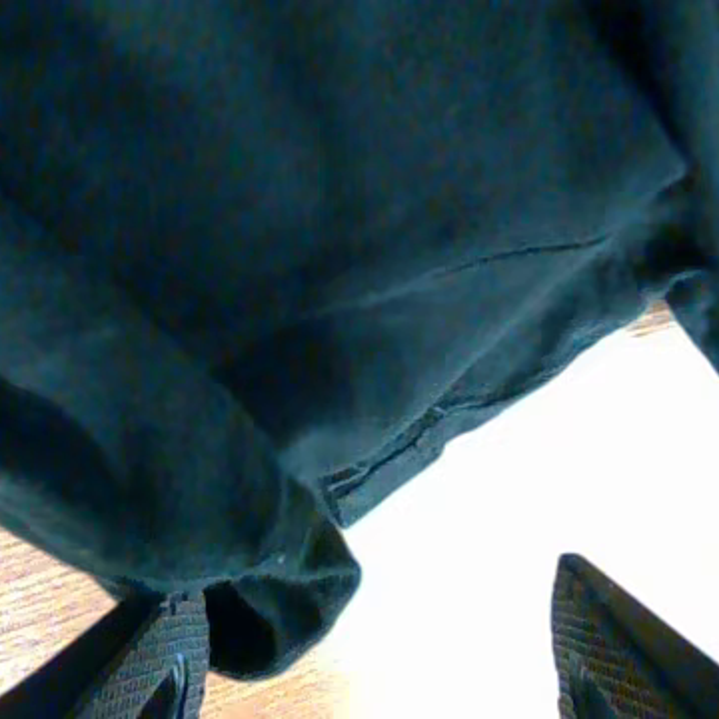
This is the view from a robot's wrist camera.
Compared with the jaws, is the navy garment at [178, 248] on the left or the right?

Left.

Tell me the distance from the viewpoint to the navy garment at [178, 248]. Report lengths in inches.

3.5 in.

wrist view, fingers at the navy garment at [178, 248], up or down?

Up.

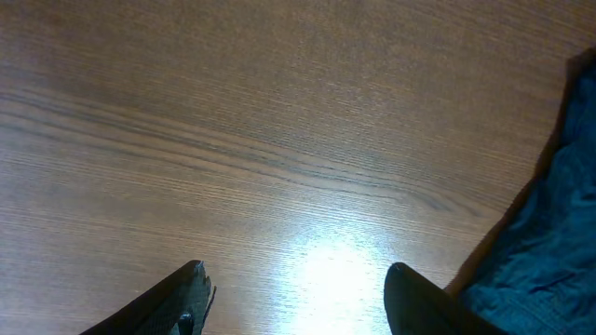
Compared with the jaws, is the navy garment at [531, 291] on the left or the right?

Right.

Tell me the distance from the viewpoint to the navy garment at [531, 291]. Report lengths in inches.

13.9 in.

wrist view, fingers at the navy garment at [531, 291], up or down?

Down.

